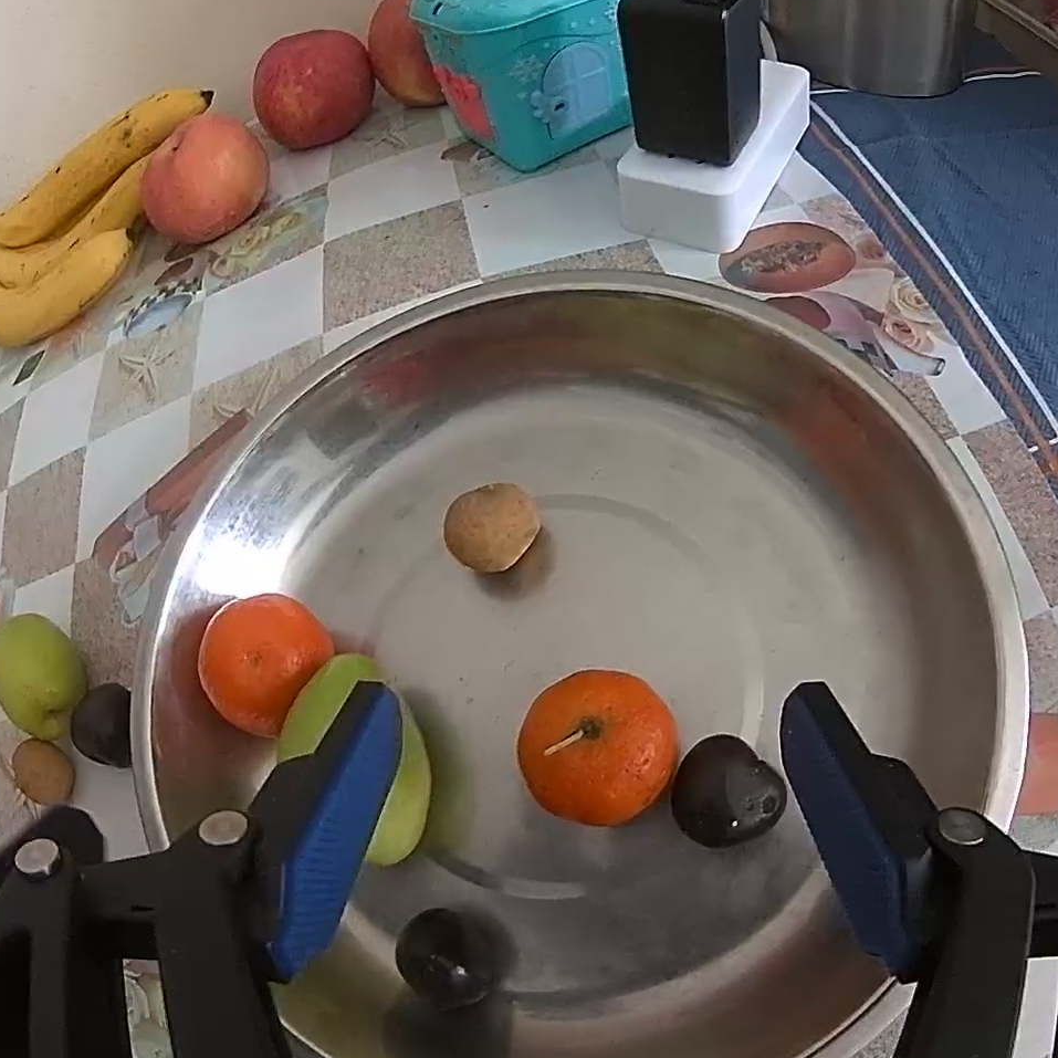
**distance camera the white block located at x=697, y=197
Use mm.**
221 millimetres

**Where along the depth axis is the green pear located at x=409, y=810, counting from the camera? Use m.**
0.148 metres

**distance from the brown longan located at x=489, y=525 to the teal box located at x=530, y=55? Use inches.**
7.5 inches

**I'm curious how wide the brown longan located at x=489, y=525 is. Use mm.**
24 millimetres

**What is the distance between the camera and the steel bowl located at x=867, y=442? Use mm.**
169 millimetres

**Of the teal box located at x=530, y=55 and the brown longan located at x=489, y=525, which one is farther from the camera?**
the teal box

